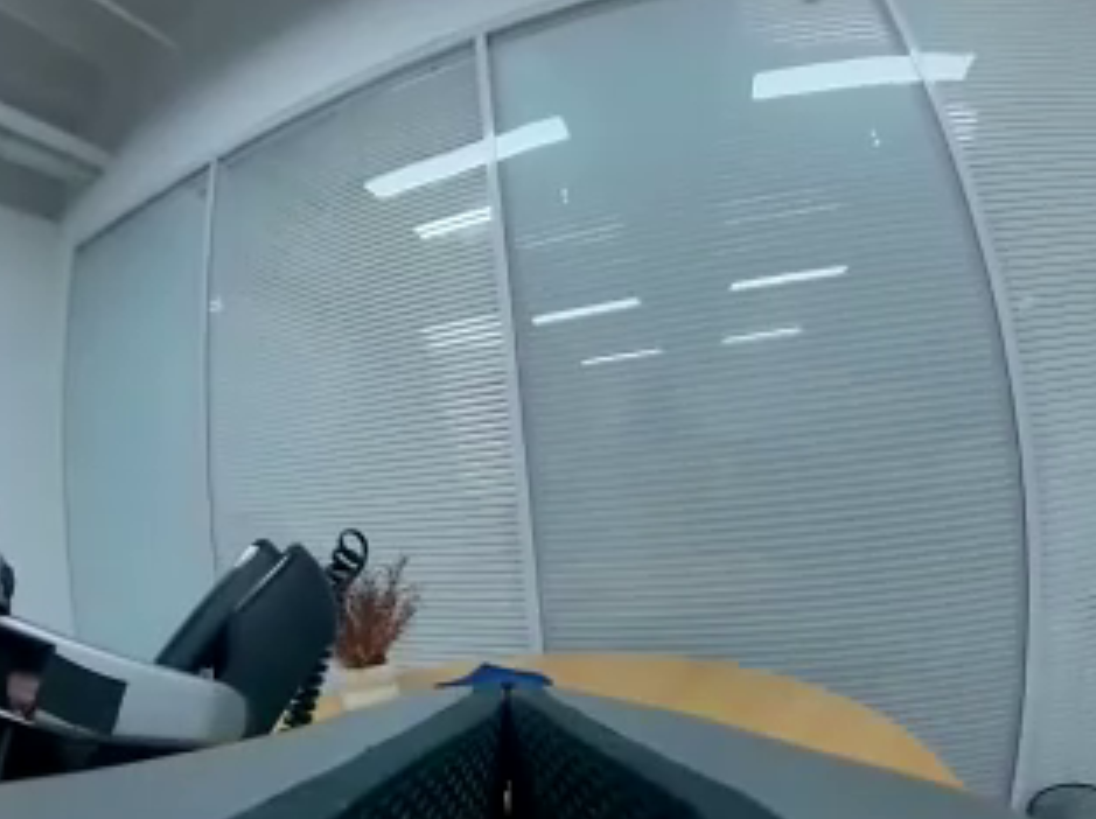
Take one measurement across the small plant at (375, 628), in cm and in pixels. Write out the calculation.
Actual span ≈ 15.0 cm
Edge pixels: (371, 666), (383, 572)
Apparent span = √((383 - 371)² + (666 - 572)²) = 95 px
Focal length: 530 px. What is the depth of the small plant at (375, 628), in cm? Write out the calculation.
Depth = focal length × actual span / apparent span = 530 × 15.0 / 95 = 83.7 cm
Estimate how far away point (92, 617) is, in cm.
175.2
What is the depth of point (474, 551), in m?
1.204
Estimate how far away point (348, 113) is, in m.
1.422
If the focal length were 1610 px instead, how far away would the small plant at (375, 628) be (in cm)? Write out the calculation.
Depth = focal length × actual span / apparent span = 1610 × 15.0 / 95 = 254.2 cm
